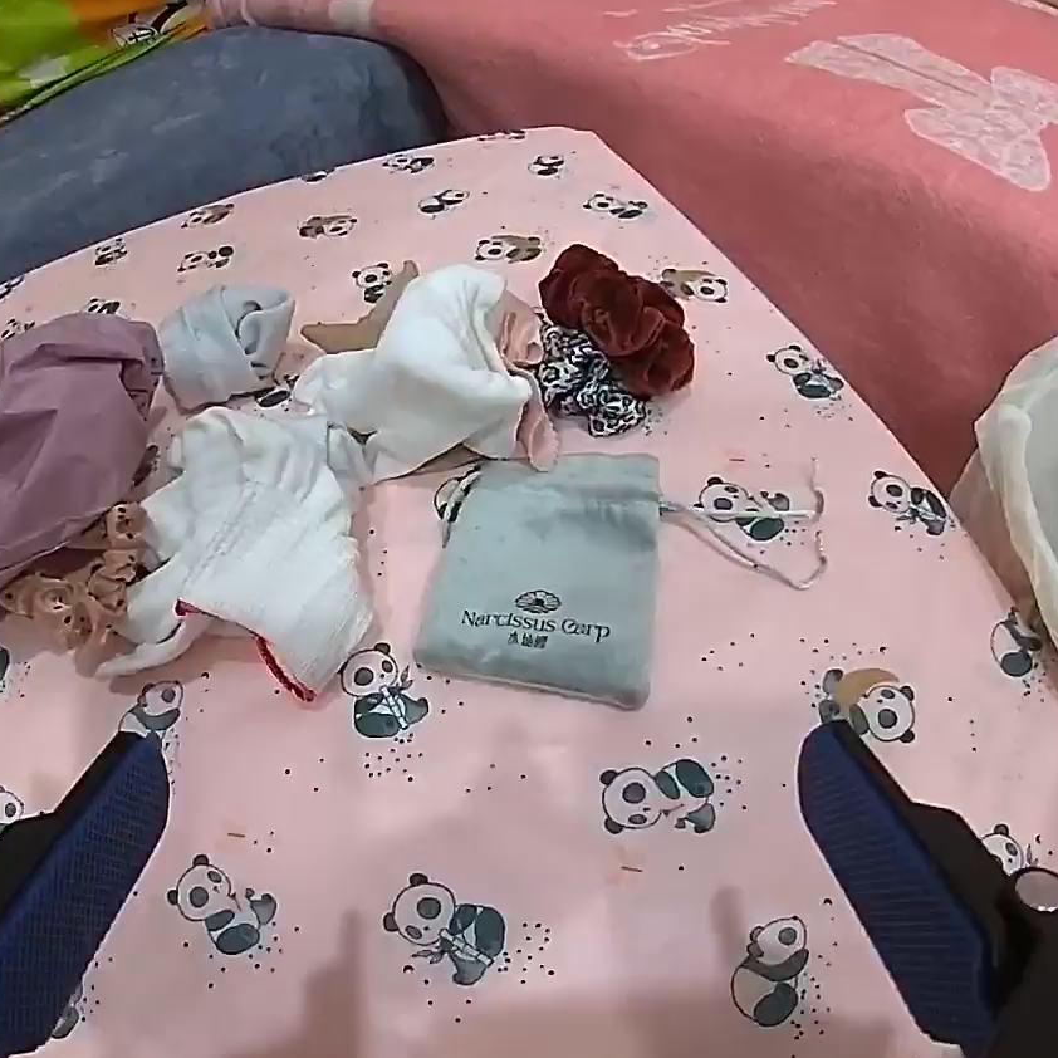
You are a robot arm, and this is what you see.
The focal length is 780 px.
Query: How wide does the grey drawstring pouch at column 540, row 591 measure?
A. 37 mm B. 9 mm C. 73 mm D. 18 mm
Result: C
Query: Is the grey drawstring pouch at column 540, row 591 nearer the camera than the panda-print table cover, or is it the reverse?
A. the panda-print table cover B. the grey drawstring pouch
Result: A
Query: please estimate depth for the purple cloth
A. 103 mm B. 225 mm C. 490 mm
Result: B
